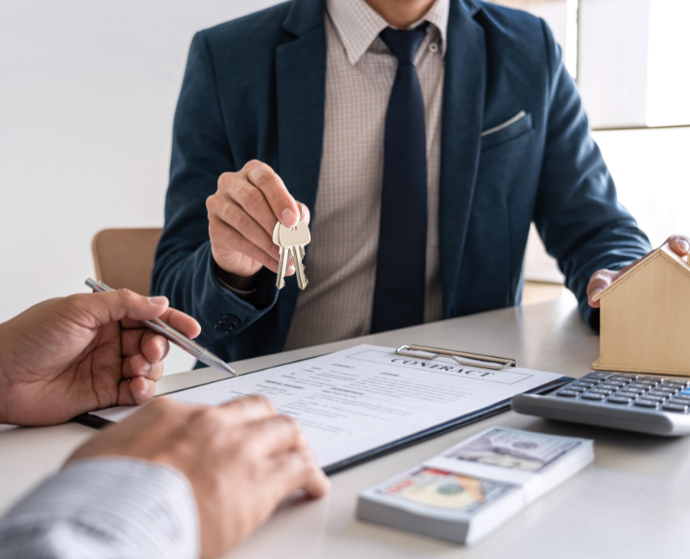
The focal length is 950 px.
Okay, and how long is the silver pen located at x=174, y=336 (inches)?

about 5.5 inches

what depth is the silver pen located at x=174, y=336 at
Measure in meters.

about 0.741 meters

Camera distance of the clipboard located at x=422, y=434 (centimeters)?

about 63.5 centimeters

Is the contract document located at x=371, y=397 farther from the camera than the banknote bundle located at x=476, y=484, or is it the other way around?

the contract document

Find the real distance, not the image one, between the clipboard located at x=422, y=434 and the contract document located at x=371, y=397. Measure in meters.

about 0.085 meters

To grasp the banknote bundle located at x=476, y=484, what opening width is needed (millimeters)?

about 53 millimeters

